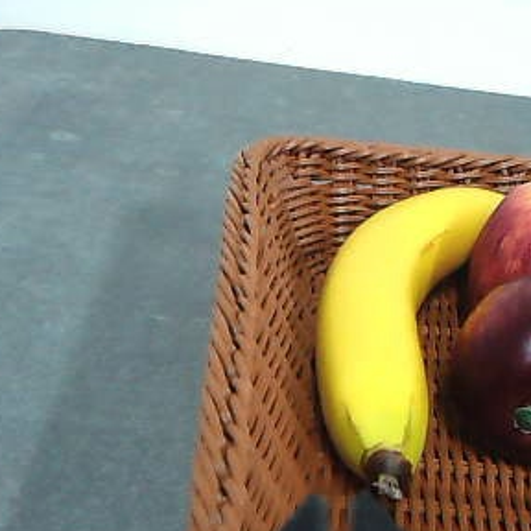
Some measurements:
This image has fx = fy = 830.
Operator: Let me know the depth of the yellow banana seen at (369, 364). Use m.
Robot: 0.274 meters.
